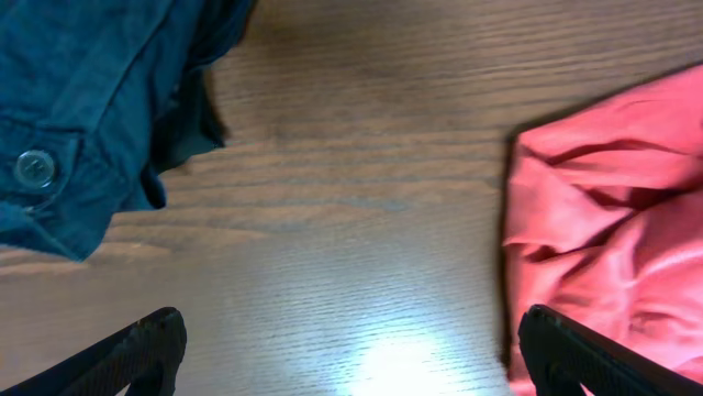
Looking at a transparency of this image from the side where it reads correctly, is the red cloth at (x=604, y=241) to the right or left?
right
After a quarter turn to the right, which edge would the dark navy denim garment at (x=105, y=58) be closer to, the bottom or top?
top
